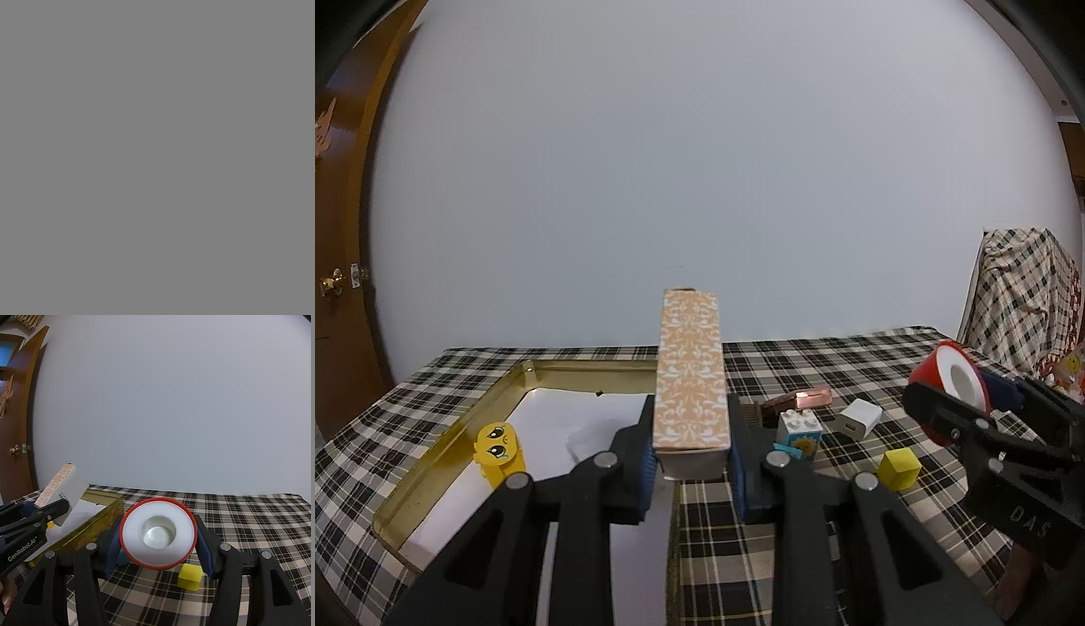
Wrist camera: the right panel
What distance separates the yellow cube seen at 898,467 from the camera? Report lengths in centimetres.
16.7 centimetres
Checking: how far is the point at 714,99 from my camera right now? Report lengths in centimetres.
38.7 centimetres
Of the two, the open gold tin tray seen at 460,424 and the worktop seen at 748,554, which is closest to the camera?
The worktop
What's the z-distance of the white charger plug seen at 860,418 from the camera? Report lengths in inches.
9.6 inches
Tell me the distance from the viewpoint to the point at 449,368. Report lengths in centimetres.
38.5 centimetres
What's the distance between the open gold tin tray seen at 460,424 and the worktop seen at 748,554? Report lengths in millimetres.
246 millimetres
